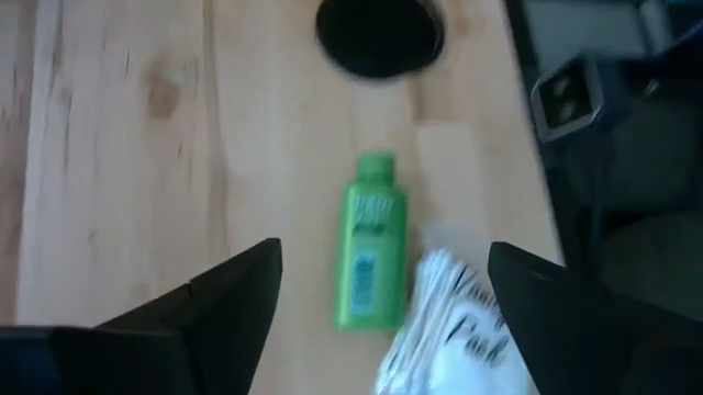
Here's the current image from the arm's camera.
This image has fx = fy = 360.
Q1. Which way should the end effector shift to line up with the white packet located at column 456, row 328, left or right?
A1. right

Q2. How far apart are the jaw tips and the green bottle located at column 371, row 260? A rough figure will do. Say it as you would aloud.
A2. eight centimetres

Q3. Is the white packet located at column 456, row 328 still farther away than 3 centimetres along the line the tool tip is pointing? (yes/no)
A3. yes

